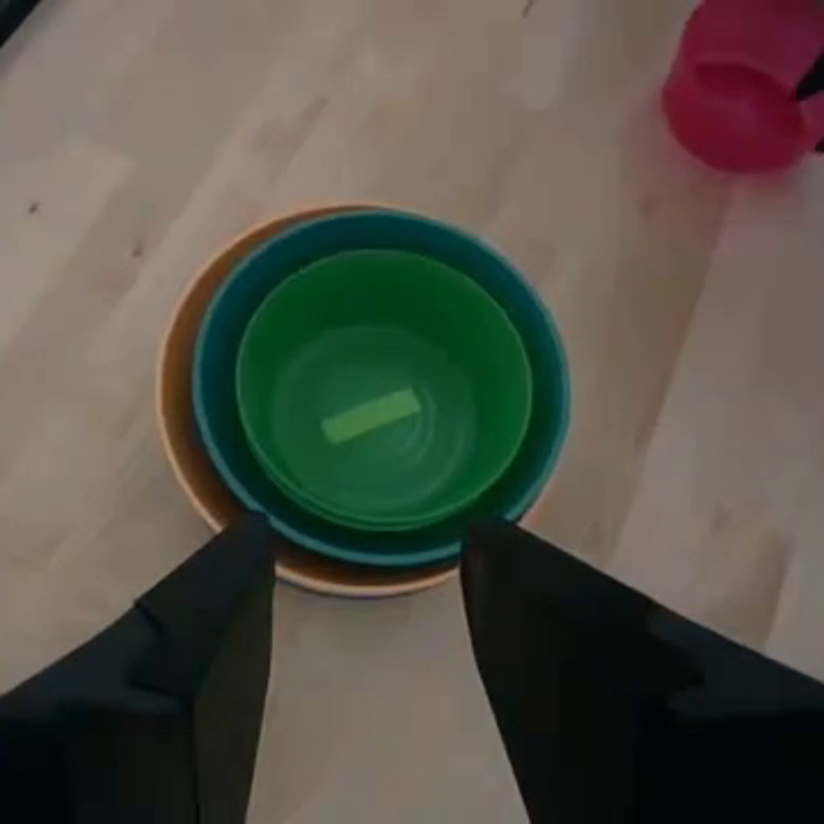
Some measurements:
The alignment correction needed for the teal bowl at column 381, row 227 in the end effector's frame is 21mm to the right and 24mm up.
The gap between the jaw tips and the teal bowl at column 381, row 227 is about 234mm.
